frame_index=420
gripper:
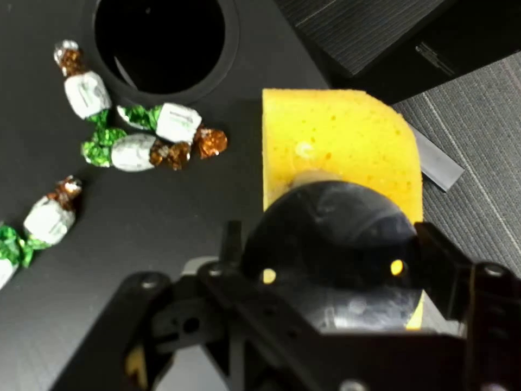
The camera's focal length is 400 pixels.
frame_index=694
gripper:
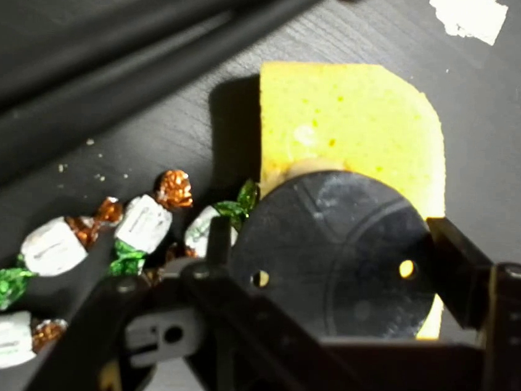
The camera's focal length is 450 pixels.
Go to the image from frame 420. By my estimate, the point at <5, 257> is 21.2 centimetres from the camera.
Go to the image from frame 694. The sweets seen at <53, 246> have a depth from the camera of 18.4 centimetres.
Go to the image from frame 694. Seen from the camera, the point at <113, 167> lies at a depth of 19.6 centimetres.
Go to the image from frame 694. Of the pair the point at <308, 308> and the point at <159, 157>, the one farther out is the point at <159, 157>.
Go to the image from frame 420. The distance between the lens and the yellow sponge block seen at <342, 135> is 17.9 centimetres.
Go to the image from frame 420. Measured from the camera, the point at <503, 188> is 103.6 centimetres away.
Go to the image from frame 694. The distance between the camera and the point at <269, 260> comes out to 14.2 centimetres.
